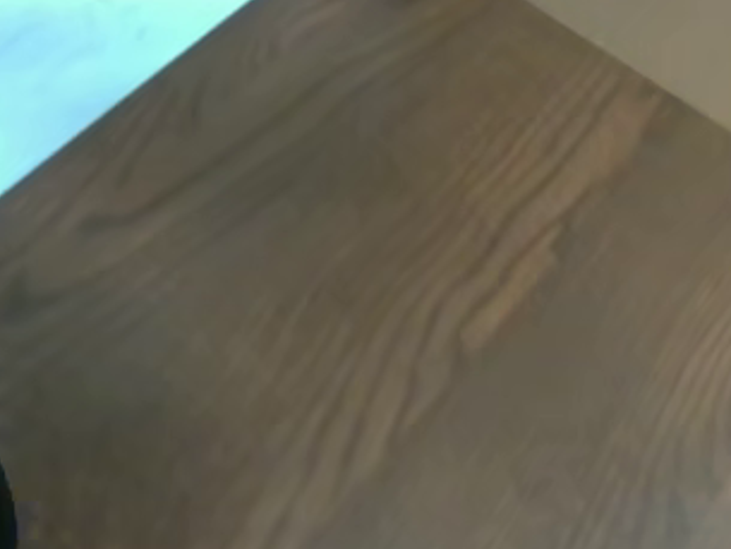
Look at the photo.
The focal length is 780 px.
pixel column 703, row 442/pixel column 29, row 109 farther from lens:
Pixel column 29, row 109.
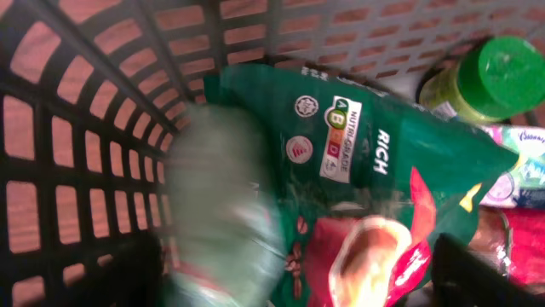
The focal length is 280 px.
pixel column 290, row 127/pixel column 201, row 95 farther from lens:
Pixel column 201, row 95.
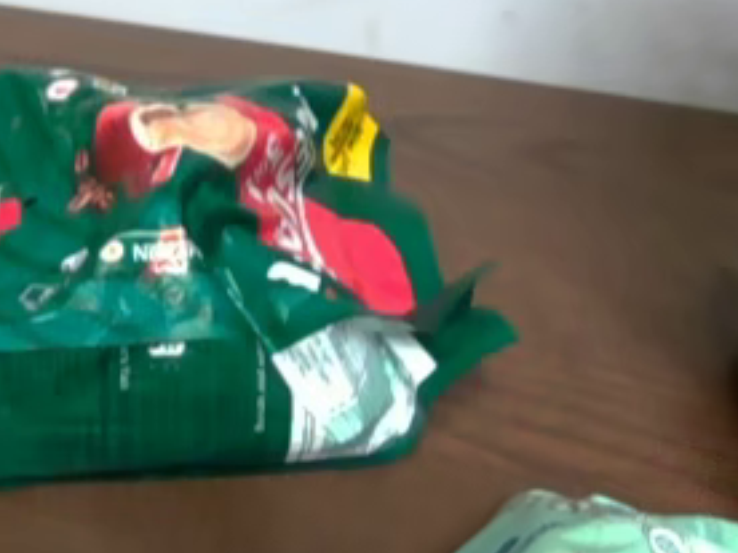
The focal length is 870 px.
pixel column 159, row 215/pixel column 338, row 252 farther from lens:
Pixel column 338, row 252.
